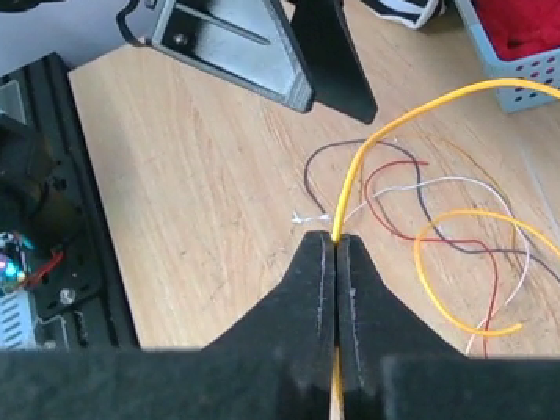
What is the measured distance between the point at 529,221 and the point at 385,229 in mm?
133

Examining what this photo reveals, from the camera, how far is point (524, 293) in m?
0.507

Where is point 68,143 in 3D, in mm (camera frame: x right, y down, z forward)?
(-252, -81, 772)

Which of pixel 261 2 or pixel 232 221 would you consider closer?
pixel 261 2

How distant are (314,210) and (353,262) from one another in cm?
49.8

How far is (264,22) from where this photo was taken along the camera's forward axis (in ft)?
0.944

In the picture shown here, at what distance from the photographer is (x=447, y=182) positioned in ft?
1.924

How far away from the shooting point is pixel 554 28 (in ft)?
1.886

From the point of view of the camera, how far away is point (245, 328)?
0.090 m

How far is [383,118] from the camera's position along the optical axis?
65.0cm

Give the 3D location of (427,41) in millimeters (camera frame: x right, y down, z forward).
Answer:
(170, -195, 690)

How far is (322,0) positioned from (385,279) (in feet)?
0.889

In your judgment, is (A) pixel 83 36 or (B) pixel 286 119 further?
(A) pixel 83 36

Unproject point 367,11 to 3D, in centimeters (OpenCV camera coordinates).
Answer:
(10.9, -24.7, 74.7)

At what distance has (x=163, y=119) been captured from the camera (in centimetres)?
75.3

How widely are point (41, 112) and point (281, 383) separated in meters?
0.848

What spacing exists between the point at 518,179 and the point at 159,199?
376 millimetres

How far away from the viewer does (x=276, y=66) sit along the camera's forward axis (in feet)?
0.941

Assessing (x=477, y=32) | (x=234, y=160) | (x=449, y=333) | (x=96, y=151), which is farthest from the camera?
(x=96, y=151)

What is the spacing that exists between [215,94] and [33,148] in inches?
8.84

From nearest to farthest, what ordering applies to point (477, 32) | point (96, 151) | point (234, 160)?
point (477, 32), point (234, 160), point (96, 151)

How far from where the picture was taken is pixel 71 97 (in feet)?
2.735

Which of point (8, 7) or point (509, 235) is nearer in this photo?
point (8, 7)
